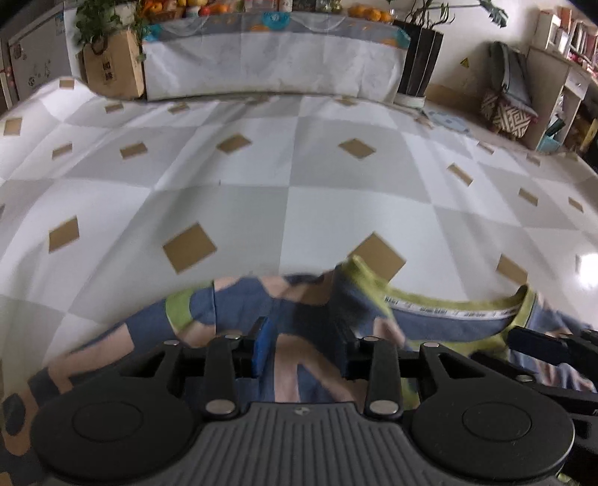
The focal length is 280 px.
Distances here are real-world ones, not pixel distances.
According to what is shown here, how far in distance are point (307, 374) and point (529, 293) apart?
22.8 cm

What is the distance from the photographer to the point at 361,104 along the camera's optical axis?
1.561 ft

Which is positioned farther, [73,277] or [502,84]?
[502,84]

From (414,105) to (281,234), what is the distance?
4.532 ft

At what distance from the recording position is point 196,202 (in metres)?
0.282

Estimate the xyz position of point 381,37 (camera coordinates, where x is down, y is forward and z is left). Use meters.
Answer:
(-0.999, 0.919, -0.358)

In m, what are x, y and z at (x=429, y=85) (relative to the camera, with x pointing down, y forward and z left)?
(-1.086, 1.356, -0.802)

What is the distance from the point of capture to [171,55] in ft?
3.072

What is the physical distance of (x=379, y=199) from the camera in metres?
0.297

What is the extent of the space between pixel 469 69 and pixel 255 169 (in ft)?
5.954

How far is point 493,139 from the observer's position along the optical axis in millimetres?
1158

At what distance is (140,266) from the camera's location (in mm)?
221

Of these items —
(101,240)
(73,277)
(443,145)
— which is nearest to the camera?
(73,277)

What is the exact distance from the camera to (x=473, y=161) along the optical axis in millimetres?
435

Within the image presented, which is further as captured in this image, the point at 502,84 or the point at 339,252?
the point at 502,84

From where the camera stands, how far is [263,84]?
1112 mm

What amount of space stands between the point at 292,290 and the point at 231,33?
1.281 m

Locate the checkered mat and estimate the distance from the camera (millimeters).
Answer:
[299,187], 301 millimeters
